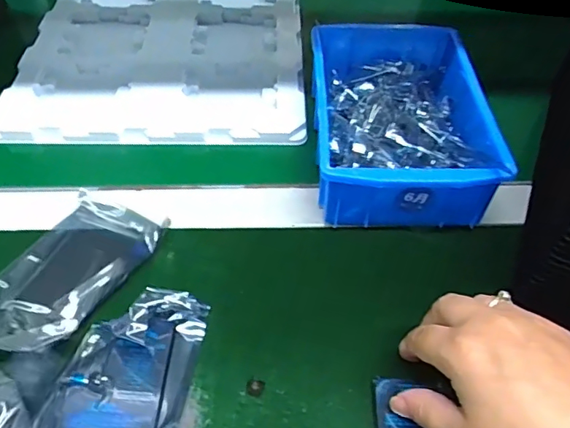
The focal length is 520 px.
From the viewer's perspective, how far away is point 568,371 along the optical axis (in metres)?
0.229

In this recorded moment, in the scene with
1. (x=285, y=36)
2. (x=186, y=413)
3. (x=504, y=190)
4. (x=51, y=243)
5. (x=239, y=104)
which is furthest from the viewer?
(x=285, y=36)

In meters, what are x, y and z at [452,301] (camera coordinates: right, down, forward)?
(0.093, 0.048, 0.287)

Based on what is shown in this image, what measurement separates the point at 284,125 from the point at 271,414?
252mm

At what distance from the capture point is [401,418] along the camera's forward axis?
30.0 cm

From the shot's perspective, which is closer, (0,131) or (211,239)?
(211,239)

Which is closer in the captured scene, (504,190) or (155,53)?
(504,190)

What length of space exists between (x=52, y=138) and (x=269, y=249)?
8.88 inches

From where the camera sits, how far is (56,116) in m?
0.470

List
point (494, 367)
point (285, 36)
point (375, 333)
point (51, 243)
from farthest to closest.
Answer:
point (285, 36) > point (51, 243) > point (375, 333) > point (494, 367)

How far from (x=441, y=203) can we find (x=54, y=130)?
0.335 metres

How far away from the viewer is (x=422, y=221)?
0.392 metres

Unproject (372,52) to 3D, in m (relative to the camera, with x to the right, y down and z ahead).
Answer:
(0.081, -0.149, 0.476)

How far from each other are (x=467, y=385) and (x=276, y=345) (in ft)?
0.431

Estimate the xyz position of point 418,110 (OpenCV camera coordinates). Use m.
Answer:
(0.110, -0.085, 0.424)

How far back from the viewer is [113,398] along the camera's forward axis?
0.301m

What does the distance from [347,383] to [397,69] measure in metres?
0.281

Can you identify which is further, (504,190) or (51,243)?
(504,190)

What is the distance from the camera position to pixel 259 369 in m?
0.324

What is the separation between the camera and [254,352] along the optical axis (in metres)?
0.332

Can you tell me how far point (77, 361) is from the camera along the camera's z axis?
1.034ft

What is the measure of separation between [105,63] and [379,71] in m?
0.277

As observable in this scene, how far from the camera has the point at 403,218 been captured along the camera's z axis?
390mm
